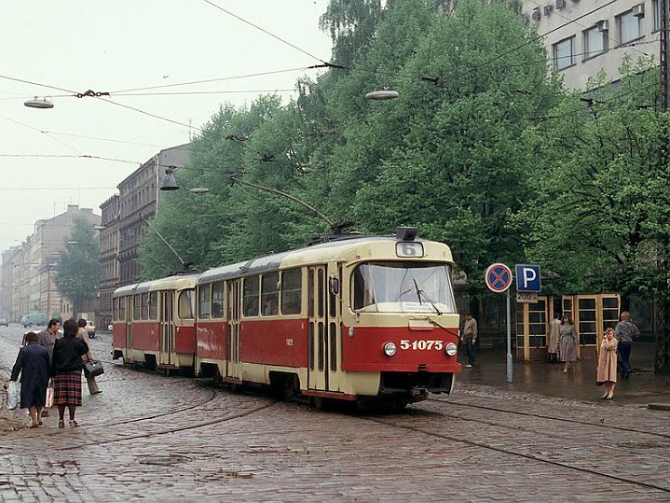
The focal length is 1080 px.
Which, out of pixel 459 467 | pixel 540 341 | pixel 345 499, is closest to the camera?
pixel 345 499

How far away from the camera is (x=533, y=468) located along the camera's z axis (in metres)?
10.6

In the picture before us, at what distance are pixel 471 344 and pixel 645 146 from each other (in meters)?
8.95

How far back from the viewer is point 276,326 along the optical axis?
19985 mm

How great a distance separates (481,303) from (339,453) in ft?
108

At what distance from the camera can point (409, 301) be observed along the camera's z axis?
17177 millimetres

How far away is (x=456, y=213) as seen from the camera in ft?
122

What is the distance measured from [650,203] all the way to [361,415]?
1109 centimetres

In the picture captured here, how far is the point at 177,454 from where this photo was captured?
12.2m

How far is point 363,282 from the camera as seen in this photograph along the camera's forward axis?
56.3ft

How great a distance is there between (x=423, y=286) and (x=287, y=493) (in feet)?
28.2

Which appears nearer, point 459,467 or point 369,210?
point 459,467

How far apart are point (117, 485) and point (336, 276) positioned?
8239 millimetres

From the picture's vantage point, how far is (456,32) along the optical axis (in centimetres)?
3842

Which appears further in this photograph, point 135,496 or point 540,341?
point 540,341

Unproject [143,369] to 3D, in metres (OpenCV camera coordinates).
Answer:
(-6.38, 3.92, 35.93)

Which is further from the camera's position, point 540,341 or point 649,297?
point 540,341

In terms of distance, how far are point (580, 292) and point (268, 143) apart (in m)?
25.7

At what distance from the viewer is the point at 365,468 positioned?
10.8m

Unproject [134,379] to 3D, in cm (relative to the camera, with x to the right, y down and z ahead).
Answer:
(-558, 356, 2996)

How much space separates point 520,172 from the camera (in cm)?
3676

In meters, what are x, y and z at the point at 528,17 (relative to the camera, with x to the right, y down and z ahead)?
(10.46, -12.63, 58.39)

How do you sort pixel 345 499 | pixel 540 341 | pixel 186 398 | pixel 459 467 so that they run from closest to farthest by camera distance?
pixel 345 499 < pixel 459 467 < pixel 186 398 < pixel 540 341
